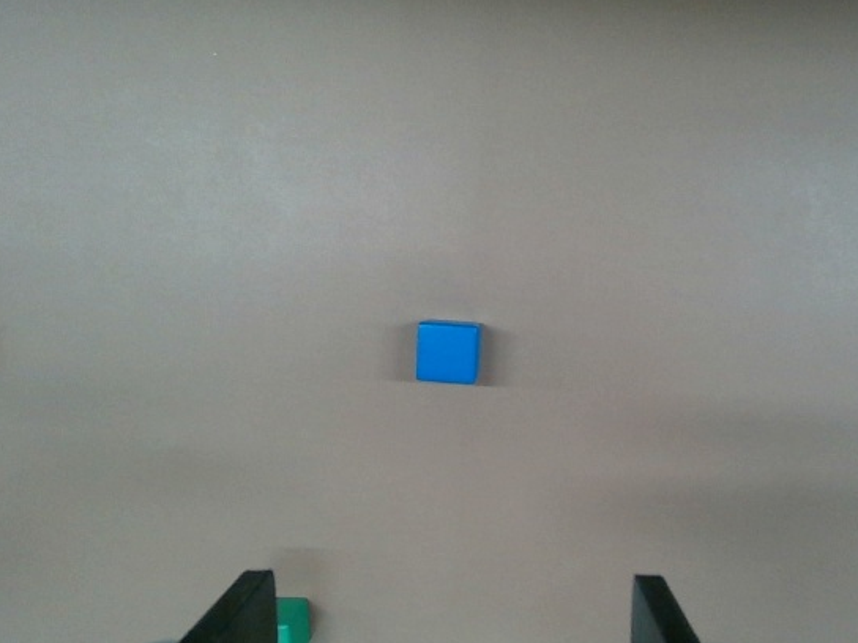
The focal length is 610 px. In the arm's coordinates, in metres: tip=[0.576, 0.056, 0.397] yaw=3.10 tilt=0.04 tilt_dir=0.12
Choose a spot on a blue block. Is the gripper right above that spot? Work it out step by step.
Blue block: at (445, 342)
Spot straight below the gripper: (503, 378)
Gap right in the picture ~ -0.048 m
Gap up in the picture ~ 0.038 m
Picture right, in the arm's axes = (cos(yaw), sin(yaw)) = (cos(3.10), sin(3.10)) = (-0.999, 0.042)
Picture up, in the arm's axes = (-sin(yaw), cos(yaw)) = (-0.042, -0.999)
Move = gap right * picture right + gap up * picture up = -0.048 * (-0.999, 0.042) + 0.038 * (-0.042, -0.999) = (0.046, -0.040) m
Target = tip + move = (0.576, 0.056) + (0.046, -0.040) = (0.622, 0.016) m
Distance to move = sqrt(0.046**2 + (-0.040)**2) = 0.061 m
Lined up (within 0.02 m)? 0.061 >= 0.02, so no
